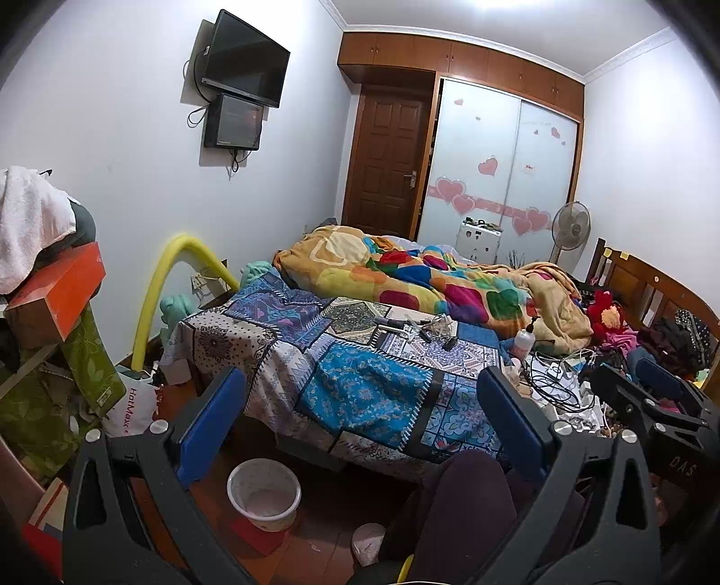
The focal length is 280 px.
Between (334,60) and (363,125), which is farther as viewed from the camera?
(363,125)

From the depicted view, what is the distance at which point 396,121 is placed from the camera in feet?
9.083

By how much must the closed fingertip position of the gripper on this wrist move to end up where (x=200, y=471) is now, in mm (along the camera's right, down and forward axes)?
(-56, 29, -61)

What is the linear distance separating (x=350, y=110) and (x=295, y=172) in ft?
4.650

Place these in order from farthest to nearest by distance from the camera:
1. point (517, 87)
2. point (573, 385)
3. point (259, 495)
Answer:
point (517, 87)
point (573, 385)
point (259, 495)

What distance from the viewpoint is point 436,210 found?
2.486m

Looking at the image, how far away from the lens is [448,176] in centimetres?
234.4

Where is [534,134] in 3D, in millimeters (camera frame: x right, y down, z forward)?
(1692, -1515, 1961)

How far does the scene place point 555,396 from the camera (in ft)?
2.183

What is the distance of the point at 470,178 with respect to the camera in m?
2.299

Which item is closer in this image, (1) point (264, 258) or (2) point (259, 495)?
(2) point (259, 495)

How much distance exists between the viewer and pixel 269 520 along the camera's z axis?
44.0 centimetres

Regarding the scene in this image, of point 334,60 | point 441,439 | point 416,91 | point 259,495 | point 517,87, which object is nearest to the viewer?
point 441,439

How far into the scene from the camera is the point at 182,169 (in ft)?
3.357

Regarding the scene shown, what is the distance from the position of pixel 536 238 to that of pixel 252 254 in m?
2.585

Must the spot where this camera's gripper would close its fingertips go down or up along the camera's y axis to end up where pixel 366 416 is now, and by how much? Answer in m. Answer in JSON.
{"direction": "down", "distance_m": 0.236}

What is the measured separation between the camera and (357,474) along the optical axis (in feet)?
2.559

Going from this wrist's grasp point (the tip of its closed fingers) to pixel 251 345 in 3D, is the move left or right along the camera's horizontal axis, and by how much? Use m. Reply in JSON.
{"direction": "left", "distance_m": 0.241}

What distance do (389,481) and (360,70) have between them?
3.315m

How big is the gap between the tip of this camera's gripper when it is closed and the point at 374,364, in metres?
0.510

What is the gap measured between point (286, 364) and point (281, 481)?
376mm

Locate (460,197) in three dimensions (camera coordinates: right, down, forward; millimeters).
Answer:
(947, -876, 2385)

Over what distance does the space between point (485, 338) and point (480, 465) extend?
0.500 m

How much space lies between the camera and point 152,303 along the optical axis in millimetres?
993

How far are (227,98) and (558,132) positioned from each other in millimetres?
2838

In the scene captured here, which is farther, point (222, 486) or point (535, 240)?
point (535, 240)

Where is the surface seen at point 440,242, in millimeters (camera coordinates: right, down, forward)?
(780, -464, 2574)
